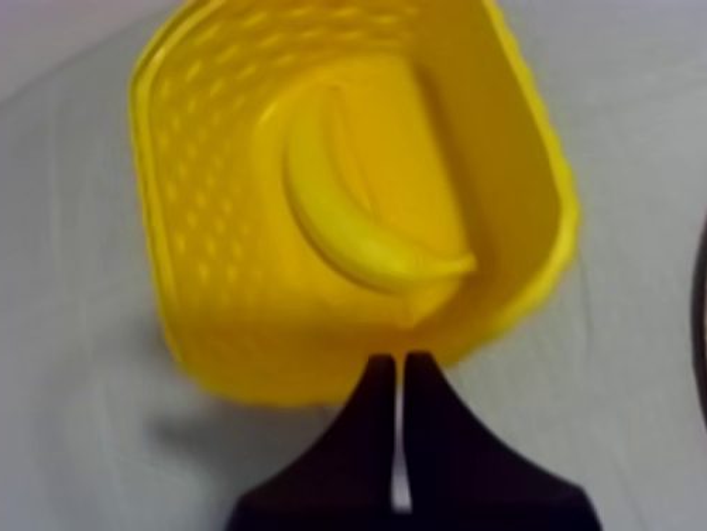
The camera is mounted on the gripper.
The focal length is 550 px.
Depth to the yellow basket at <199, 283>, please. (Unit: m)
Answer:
Close to 0.277 m.
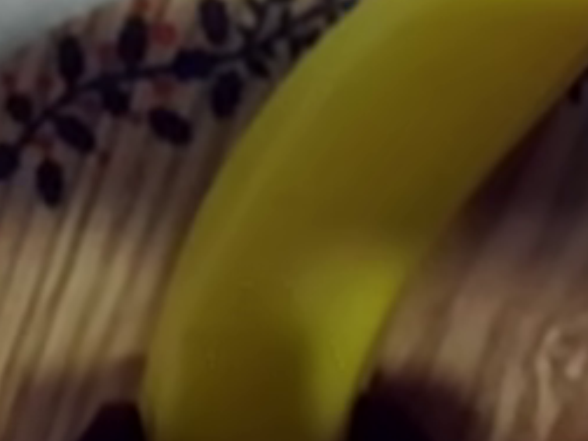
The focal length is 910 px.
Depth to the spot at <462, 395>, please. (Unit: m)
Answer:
Close to 0.163 m.
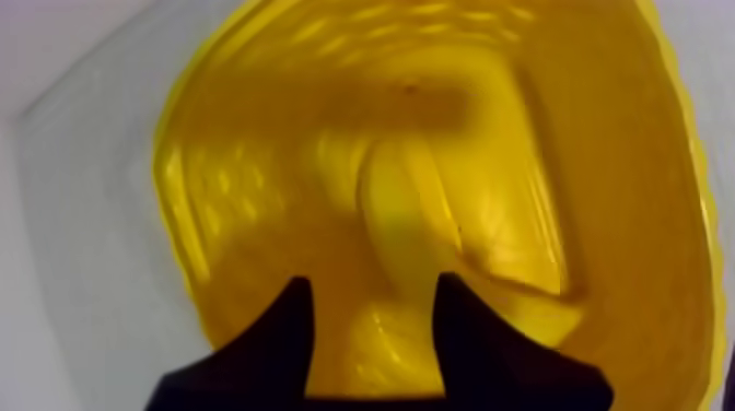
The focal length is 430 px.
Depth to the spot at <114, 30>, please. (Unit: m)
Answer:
Close to 0.268 m.
